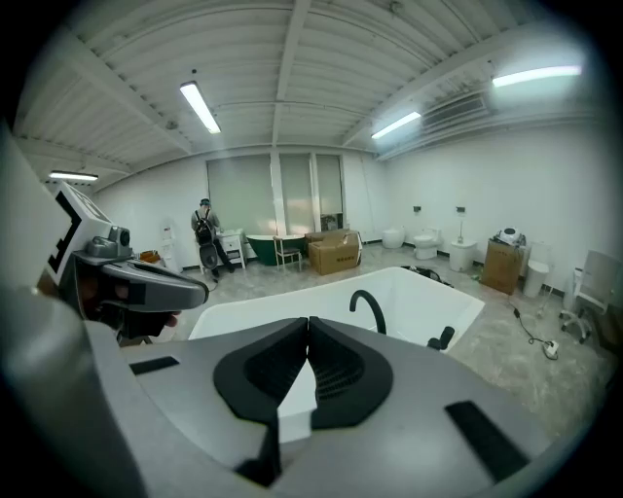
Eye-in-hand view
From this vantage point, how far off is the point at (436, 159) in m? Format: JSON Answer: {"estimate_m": 2.45}
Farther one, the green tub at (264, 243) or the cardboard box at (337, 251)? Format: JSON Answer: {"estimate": "green tub"}
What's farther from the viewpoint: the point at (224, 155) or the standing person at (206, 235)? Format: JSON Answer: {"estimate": "point at (224, 155)"}
